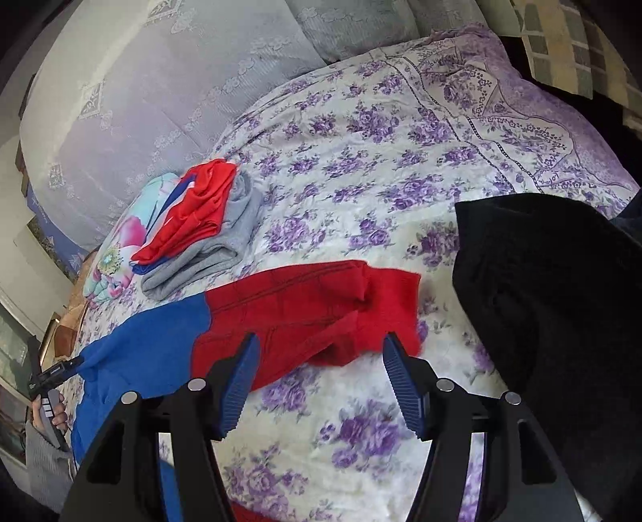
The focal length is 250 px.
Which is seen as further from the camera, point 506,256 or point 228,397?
point 506,256

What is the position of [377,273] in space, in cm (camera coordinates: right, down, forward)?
(4.2, -0.1, 18.5)

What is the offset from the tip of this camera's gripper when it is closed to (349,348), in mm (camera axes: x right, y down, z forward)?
(17, 14, 32)

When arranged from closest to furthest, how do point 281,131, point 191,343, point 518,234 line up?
point 518,234, point 191,343, point 281,131

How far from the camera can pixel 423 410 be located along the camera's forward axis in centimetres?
6.6

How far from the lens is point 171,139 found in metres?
0.582

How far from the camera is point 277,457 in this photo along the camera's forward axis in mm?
139

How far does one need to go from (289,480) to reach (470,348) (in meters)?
0.150

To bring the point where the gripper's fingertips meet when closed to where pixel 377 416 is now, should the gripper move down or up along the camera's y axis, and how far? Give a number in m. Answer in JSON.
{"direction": "down", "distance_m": 0.052}

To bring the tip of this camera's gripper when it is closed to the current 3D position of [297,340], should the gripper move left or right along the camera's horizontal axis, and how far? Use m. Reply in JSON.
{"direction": "left", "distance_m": 0.021}

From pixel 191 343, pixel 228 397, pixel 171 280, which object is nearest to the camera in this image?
pixel 228 397

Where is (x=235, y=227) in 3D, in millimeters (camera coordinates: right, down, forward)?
(-124, -66, 330)

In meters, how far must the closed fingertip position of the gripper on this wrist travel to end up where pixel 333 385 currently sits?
0.053

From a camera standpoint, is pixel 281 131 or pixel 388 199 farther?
pixel 281 131

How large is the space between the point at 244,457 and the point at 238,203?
31.7cm

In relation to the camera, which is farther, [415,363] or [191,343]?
[191,343]

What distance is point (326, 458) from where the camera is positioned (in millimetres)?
127

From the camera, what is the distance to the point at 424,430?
61 millimetres

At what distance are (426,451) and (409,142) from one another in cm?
39.0

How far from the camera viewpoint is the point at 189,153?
0.634 m

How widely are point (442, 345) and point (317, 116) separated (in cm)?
44.6

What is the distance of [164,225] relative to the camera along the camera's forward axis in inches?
12.39

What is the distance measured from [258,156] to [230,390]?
0.534 m

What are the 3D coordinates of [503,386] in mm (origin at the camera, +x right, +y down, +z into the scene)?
(108, 67, 107)

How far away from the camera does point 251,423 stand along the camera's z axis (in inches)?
6.54

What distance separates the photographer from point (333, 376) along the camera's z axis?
16.6cm

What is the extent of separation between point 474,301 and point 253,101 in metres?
0.633
